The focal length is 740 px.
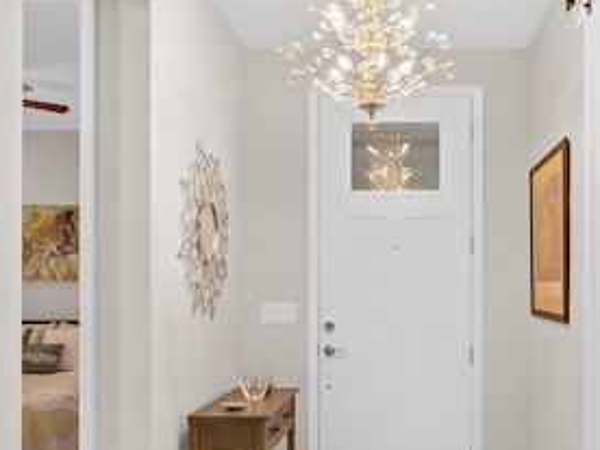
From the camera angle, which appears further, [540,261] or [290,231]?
[290,231]

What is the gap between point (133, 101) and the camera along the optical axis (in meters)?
3.04

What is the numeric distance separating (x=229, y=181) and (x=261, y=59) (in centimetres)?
86

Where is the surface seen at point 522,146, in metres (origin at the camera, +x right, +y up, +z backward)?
(1.34, 0.47, -4.42)

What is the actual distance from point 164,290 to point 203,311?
22.2 inches

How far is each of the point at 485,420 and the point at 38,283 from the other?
4280mm

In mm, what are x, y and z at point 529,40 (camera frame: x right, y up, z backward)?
(1329, 1055, -4322)

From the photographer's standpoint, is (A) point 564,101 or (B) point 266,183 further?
(B) point 266,183

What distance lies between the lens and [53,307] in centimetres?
679

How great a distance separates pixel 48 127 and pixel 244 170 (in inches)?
112

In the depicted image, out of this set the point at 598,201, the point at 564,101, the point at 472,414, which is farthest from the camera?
the point at 472,414

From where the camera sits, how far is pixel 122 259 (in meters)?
2.98

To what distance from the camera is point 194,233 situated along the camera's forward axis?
11.6 feet

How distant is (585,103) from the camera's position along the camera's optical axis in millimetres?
2724

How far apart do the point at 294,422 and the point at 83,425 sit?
4.78ft

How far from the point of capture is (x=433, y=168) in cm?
453

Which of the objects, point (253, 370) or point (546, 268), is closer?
point (546, 268)

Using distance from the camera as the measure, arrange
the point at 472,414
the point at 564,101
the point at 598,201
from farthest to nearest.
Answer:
the point at 472,414 > the point at 564,101 > the point at 598,201

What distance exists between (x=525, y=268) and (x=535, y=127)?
32.2 inches

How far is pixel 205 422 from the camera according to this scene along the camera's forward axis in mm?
3218

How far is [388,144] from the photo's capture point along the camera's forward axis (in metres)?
4.58

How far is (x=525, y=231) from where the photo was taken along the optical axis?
4.32m

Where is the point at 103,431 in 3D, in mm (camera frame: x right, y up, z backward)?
(-780, -832, -3009)
